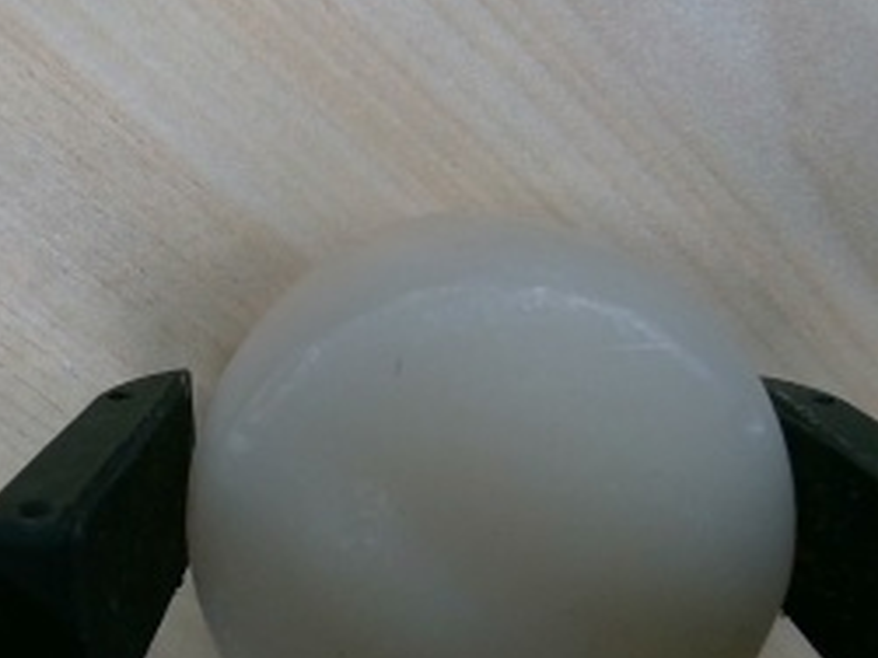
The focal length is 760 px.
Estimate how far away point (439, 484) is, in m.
0.074
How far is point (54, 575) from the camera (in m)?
0.064
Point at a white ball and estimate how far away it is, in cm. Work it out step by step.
Position in the image: (491, 502)
Edge pixels: (194, 505), (792, 505)
Apparent span = 792 - 194 = 598 px
Actual span ≈ 6.2 cm
Distance from the camera = focal length × actual span / apparent span = 760 × 6.2 / 598 = 7.9 cm
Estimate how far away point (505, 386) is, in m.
0.072
